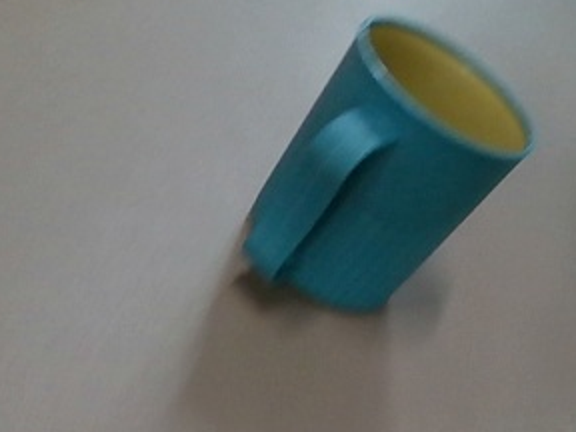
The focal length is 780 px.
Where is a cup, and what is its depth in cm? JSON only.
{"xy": [415, 131], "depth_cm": 26.6}
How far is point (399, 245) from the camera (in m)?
0.304
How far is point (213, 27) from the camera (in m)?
0.446
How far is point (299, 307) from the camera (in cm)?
32.4
